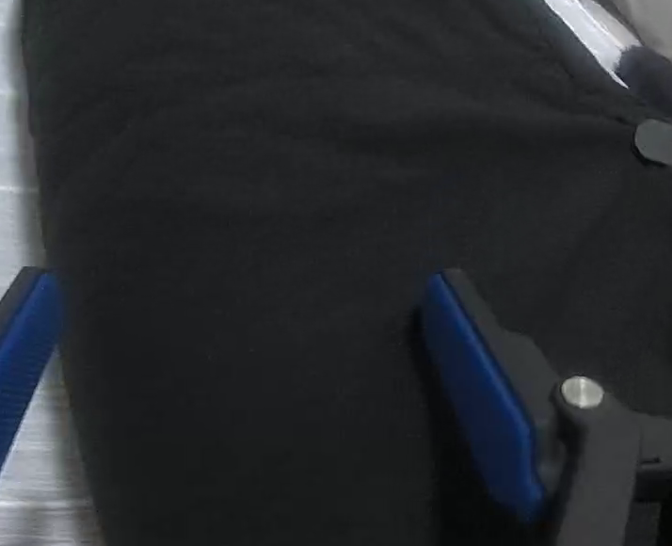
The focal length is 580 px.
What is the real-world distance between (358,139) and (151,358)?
91 mm

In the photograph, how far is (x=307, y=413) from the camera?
12.3 centimetres

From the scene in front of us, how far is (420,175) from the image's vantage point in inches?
6.85

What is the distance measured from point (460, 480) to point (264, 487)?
0.132 feet

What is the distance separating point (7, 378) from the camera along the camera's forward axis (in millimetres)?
86

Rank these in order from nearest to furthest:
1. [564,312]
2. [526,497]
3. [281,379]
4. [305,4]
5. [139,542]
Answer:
[526,497] → [139,542] → [281,379] → [564,312] → [305,4]

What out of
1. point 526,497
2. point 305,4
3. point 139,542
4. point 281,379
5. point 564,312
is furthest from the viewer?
point 305,4

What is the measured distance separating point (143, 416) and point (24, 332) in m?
0.03

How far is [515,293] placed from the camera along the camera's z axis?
6.37 inches

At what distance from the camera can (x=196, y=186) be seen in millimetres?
146

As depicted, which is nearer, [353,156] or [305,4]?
[353,156]

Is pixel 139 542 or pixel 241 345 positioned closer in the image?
pixel 139 542

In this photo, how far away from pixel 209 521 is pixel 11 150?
21.6cm

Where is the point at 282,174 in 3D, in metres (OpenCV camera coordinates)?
(-0.015, -0.027, 0.157)

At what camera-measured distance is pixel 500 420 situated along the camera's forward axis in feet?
0.30

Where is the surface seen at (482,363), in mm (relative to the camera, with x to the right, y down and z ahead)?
(26, 17, 101)

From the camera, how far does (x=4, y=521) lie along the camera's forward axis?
0.521 ft

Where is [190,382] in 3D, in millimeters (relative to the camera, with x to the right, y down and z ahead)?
(-30, 24, 121)

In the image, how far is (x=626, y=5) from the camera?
0.93 metres

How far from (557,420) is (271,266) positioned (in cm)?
8.0

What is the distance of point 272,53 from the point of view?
0.18m

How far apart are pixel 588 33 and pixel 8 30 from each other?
2.683ft
